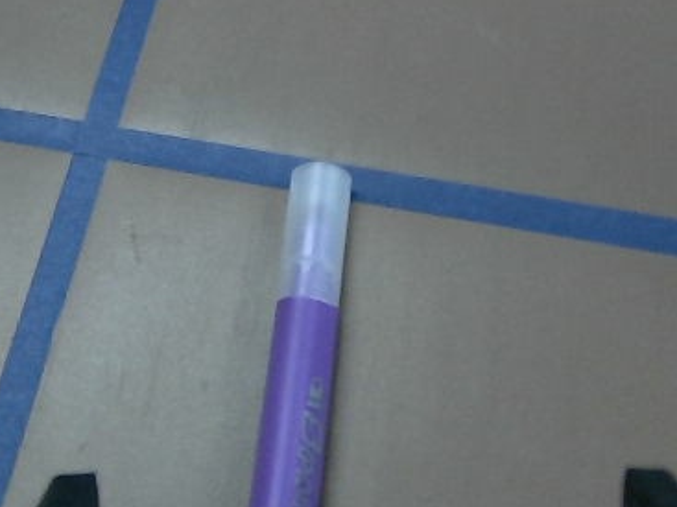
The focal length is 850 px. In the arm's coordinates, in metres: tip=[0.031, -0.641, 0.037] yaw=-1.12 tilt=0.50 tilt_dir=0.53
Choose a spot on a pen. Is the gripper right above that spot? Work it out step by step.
Pen: at (305, 428)
Going straight down, the gripper lands at: (362, 488)
Gap right in the image: about -0.012 m
Gap up in the image: about 0.012 m
Image right, in the arm's axes = (cos(yaw), sin(yaw)) = (cos(-1.12), sin(-1.12)) = (0.436, -0.900)
Image up, in the arm's axes = (-sin(yaw), cos(yaw)) = (0.900, 0.436)
Move = gap right * image right + gap up * image up = -0.012 * (0.436, -0.900) + 0.012 * (0.900, 0.436) = (0.006, 0.016) m
Goal = tip + move = (0.031, -0.641) + (0.006, 0.016) = (0.037, -0.625) m
Length of the move = sqrt(0.006^2 + 0.016^2) = 0.017 m
Lined up (within 0.02 m)? 0.017 < 0.02, so yes
